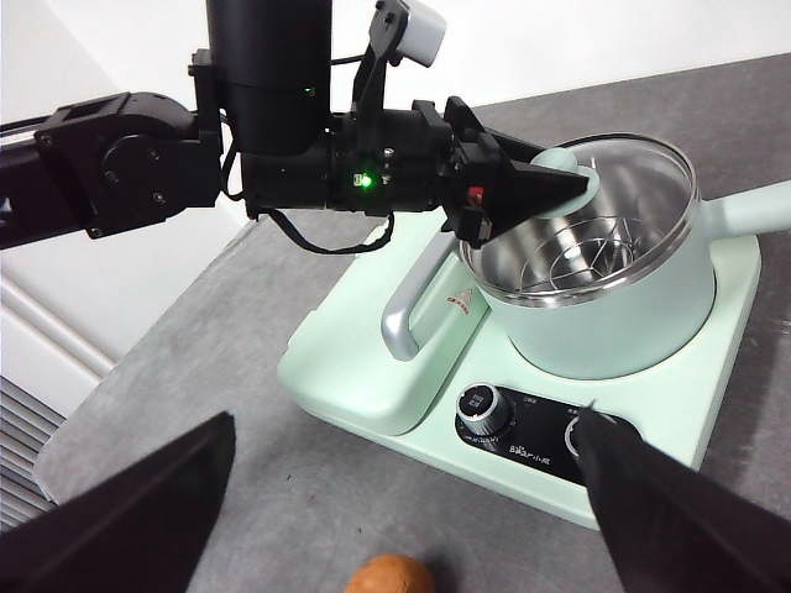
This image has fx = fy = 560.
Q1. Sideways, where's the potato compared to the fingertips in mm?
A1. Left 11 millimetres

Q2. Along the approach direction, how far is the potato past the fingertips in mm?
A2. 173 millimetres

